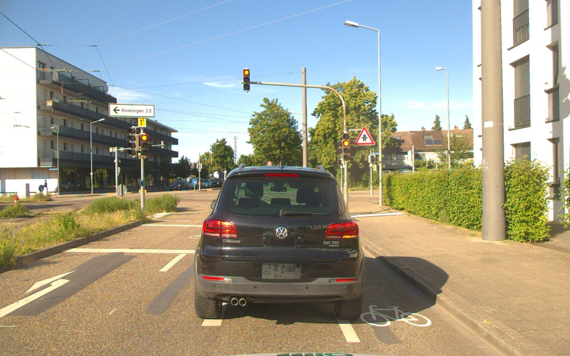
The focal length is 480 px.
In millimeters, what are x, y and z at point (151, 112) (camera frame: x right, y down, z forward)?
(-5575, -2417, 19366)

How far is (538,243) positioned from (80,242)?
391 inches

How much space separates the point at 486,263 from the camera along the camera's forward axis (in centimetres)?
805

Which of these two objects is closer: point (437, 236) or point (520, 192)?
point (520, 192)

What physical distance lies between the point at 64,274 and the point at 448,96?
94.0 feet

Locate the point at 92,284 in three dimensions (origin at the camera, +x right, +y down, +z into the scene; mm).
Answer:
(-2831, 1492, 6882)

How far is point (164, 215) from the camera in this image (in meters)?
19.8

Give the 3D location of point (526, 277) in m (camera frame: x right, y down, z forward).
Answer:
(3.37, 1.38, 6.81)

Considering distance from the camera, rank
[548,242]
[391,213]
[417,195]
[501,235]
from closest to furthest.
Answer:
[548,242]
[501,235]
[417,195]
[391,213]

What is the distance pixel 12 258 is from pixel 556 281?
28.0 feet

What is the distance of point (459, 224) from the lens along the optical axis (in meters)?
14.0

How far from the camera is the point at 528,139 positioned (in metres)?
16.5

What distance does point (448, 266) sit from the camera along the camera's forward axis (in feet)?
25.7

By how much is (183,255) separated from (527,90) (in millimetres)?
13615

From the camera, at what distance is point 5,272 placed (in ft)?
25.1

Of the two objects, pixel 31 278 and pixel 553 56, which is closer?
pixel 31 278

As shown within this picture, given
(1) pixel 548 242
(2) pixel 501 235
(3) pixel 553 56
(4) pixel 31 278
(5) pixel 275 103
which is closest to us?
(4) pixel 31 278

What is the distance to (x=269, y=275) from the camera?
453 centimetres

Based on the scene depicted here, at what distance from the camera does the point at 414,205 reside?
18.5 metres

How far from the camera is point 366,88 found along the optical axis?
51.6 metres

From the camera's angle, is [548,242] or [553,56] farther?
[553,56]

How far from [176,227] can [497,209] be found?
9.29 m

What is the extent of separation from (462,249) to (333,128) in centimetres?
4055
